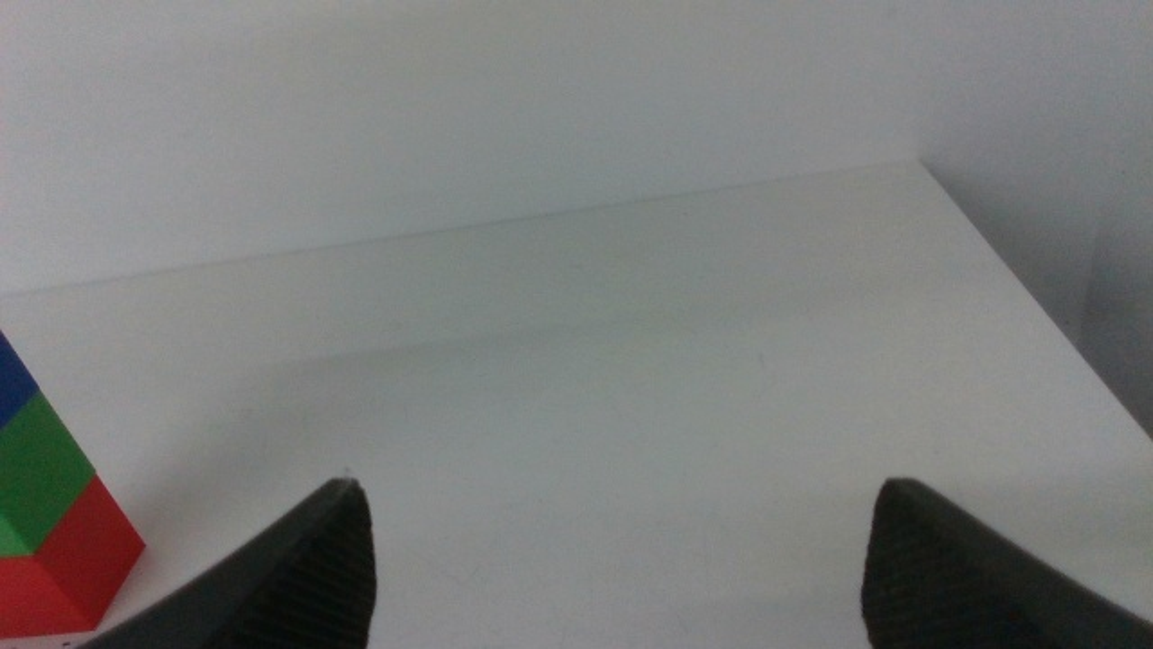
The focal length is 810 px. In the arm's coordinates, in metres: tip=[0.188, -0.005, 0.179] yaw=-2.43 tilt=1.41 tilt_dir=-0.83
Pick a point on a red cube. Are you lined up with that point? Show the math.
Red cube: at (74, 559)
Where the gripper would land if lowered straight down: below the image
Error right in the image ≈ -0.254 m
Error up in the image ≈ 0.171 m
Image right, in the arm's axes = (cos(yaw), sin(yaw)) = (cos(-2.43), sin(-2.43)) = (-0.757, -0.653)
Image up, in the arm's axes = (-sin(yaw), cos(yaw)) = (0.653, -0.757)
Move = error right × image right + error up × image up = -0.254 × (-0.757, -0.653) + 0.171 × (0.653, -0.757) = (0.304, 0.036) m
New position = tip + move = (0.188, -0.005) + (0.304, 0.036) = (0.492, 0.031) m
Length of the move = √(0.304² + 0.036²) = 0.306 m
Lined up (within 0.02 m)? 0.306 ≥ 0.02, so no
